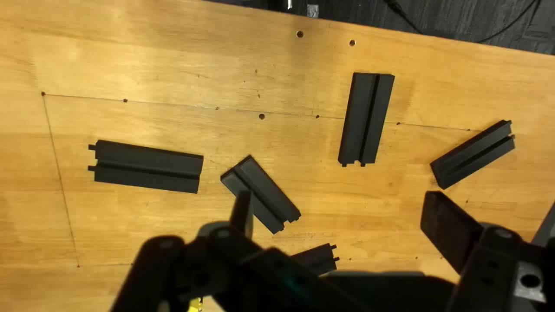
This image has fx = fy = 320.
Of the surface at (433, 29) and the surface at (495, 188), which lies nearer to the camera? The surface at (495, 188)
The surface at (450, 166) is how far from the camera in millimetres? 588mm
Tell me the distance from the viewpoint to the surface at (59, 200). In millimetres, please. 496mm
